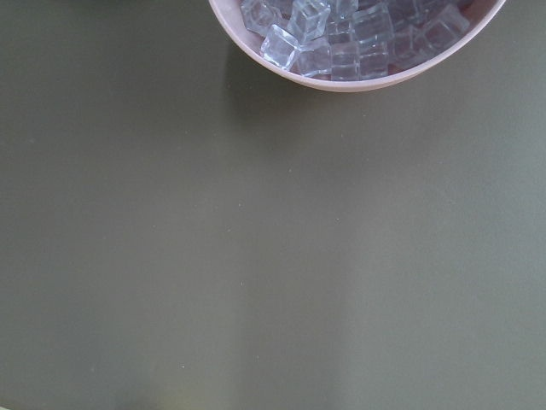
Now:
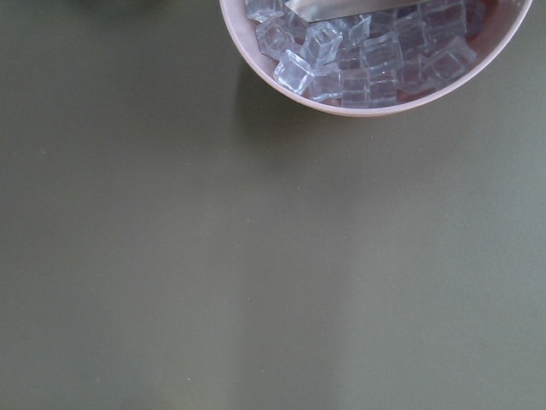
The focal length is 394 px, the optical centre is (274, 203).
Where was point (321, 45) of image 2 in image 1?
[307, 18]
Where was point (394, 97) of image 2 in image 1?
[385, 72]
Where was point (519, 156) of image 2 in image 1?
[517, 131]
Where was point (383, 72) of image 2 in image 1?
[373, 45]
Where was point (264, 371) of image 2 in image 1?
[260, 357]
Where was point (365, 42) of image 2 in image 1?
[354, 14]
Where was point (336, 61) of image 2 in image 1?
[325, 36]
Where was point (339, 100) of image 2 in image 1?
[328, 76]
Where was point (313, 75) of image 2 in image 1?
[300, 50]
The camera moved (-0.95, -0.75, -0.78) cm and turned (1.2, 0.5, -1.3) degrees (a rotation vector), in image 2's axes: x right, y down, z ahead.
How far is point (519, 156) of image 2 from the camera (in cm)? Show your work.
Same point in image 1: (517, 131)
Lens distortion: small
Corrected for the turn = (517, 131) rotated by (-1.2, -0.5, 1.3) degrees = (513, 145)
Disparity in y = 145 − 156 = -11 px
Pixels from centre = 145 − 203 = -58 px
Depth = (focal length × move down − pixels from centre × move ahead) ÷ disparity = (394 × (-0.75) − (-58) × (-0.78)) ÷ (-11) = (-295.5 − 45.24) ÷ (-11) = -340.74 ÷ (-11) = 31.0 cm
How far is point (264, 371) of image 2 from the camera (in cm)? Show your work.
Same point in image 1: (260, 357)
Lens distortion: small
Corrected for the turn = (260, 357) rotated by (-1.2, -0.5, 1.3) degrees = (253, 366)
Disparity in x = 253 − 264 = -11 px
Pixels from centre = 253 − 274 = -21 px
Depth = (focal length × move right − pixels from centre × move ahead) ÷ disparity = (394 × (-0.95) − (-21) × (-0.78)) ÷ (-11) = (-374.3 − 16.38) ÷ (-11) = -390.68 ÷ (-11) = 35.5 cm
